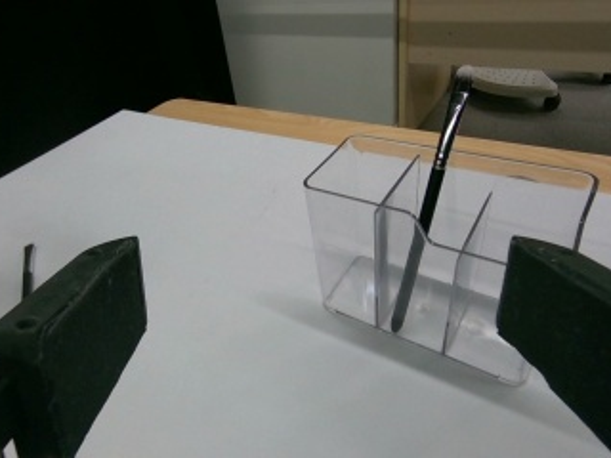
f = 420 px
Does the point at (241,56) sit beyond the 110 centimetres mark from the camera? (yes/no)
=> Yes
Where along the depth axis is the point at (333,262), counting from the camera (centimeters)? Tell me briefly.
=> Roughly 25.0 centimetres from the viewpoint.
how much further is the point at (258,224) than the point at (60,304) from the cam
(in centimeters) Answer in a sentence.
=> My estimate is 30.0 centimetres.
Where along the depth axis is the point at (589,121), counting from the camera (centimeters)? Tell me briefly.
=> About 156.9 centimetres.
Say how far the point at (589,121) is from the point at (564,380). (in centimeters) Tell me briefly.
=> About 183.4 centimetres apart.
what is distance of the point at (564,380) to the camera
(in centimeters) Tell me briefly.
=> Roughly 8.4 centimetres.
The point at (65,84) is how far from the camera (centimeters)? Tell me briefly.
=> Estimated at 125.8 centimetres.
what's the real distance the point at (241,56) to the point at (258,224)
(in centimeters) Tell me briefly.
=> approx 149.5 centimetres
